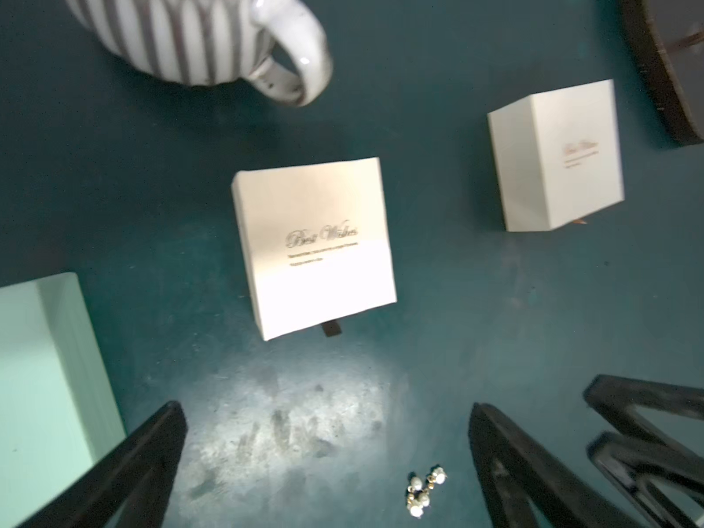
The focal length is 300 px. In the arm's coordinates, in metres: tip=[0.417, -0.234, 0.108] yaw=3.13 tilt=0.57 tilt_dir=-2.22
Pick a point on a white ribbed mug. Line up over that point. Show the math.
White ribbed mug: at (199, 42)
Spot straight below the gripper: (277, 341)
Error right in the picture ≈ -0.038 m
Error up in the picture ≈ 0.128 m
Picture right, in the arm's axes = (cos(yaw), sin(yaw)) = (cos(3.13), sin(3.13)) = (-1.000, 0.012)
Picture up, in the arm's axes = (-sin(yaw), cos(yaw)) = (-0.012, -1.000)
Move = error right · picture right + error up · picture up = -0.038 · (-1.000, 0.012) + 0.128 · (-0.012, -1.000) = (0.036, -0.128) m
Target = tip + move = (0.417, -0.234) + (0.036, -0.128) = (0.453, -0.362) m
Distance to move = √(0.036² + (-0.128)²) = 0.133 m
Lined up to begin with (within 0.02 m)? 0.133 ≥ 0.02, so no
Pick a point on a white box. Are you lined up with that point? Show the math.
White box: at (554, 133)
Spot straight below the gripper: (277, 341)
Error right in the picture ≈ 0.191 m
Error up in the picture ≈ 0.130 m
Picture right, in the arm's axes = (cos(yaw), sin(yaw)) = (cos(3.13), sin(3.13)) = (-1.000, 0.012)
Picture up, in the arm's axes = (-sin(yaw), cos(yaw)) = (-0.012, -1.000)
Move = error right · picture right + error up · picture up = 0.191 · (-1.000, 0.012) + 0.130 · (-0.012, -1.000) = (-0.193, -0.128) m
Target = tip + move = (0.417, -0.234) + (-0.193, -0.128) = (0.224, -0.362) m
Distance to move = √((-0.193)² + (-0.128)²) = 0.232 m
Lined up (within 0.02 m)? 0.232 ≥ 0.02, so no
